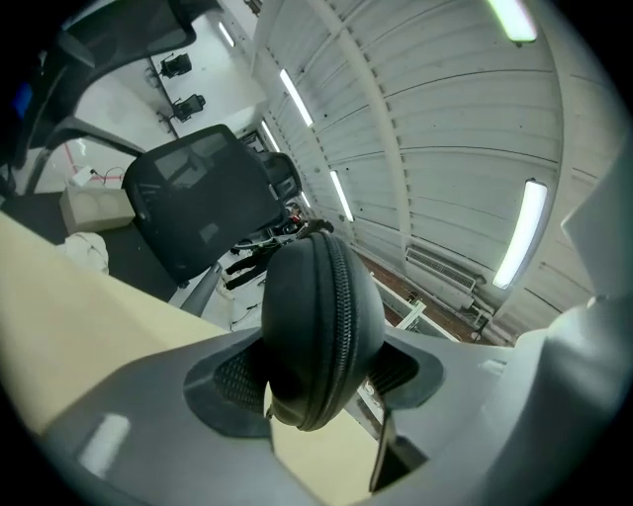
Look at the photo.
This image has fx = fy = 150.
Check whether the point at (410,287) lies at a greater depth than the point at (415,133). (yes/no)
Yes.

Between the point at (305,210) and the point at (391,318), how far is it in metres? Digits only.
4.10

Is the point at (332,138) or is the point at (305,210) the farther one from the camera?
point at (305,210)

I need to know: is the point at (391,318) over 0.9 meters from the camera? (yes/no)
Yes.

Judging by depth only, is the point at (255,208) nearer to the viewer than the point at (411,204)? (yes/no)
Yes.

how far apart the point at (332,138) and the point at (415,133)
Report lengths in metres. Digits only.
1.78

